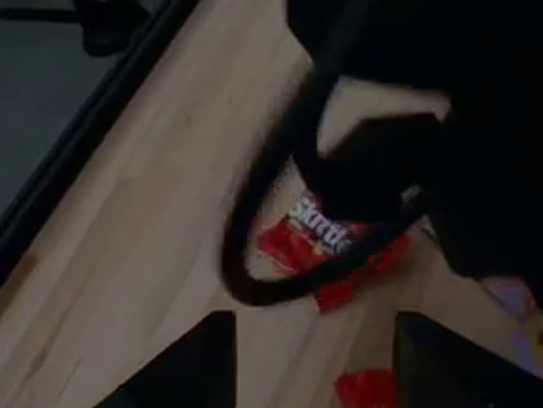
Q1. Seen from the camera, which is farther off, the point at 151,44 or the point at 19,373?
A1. the point at 151,44

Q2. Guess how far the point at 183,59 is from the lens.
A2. 516 mm

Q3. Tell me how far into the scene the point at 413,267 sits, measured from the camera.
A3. 338 mm

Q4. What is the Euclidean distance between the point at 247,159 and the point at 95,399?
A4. 184 mm

